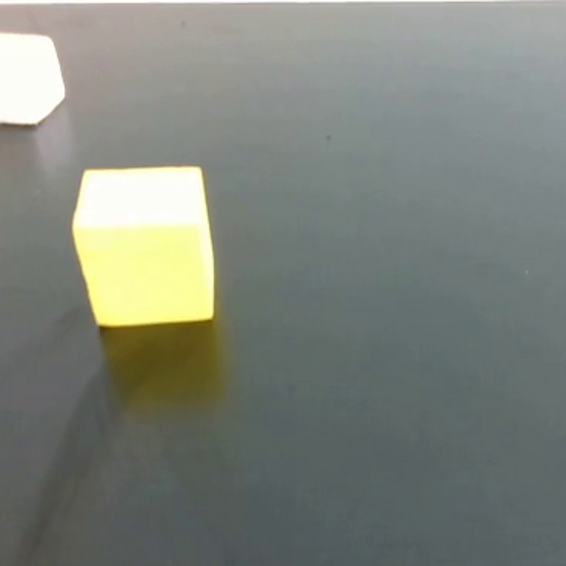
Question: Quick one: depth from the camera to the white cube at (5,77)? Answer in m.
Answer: ~0.344 m.

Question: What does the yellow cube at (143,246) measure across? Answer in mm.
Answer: ~35 mm.

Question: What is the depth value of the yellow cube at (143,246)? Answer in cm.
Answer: ~24.5 cm.

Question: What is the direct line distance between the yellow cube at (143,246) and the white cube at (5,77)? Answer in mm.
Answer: ~146 mm.

